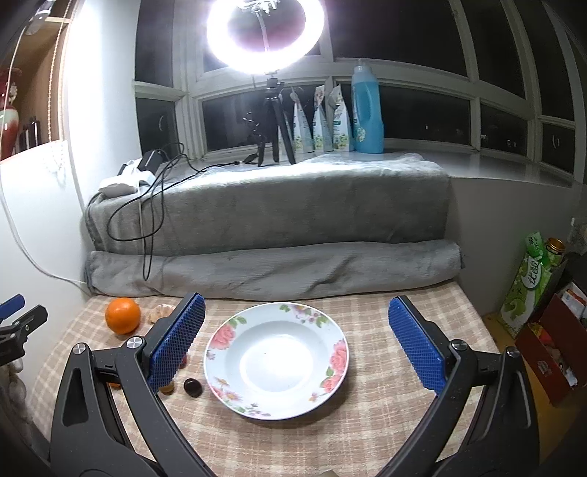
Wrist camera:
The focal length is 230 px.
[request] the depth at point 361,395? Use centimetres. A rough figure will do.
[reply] Approx. 20 centimetres
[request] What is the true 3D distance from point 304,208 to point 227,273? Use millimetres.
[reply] Approx. 174 millimetres
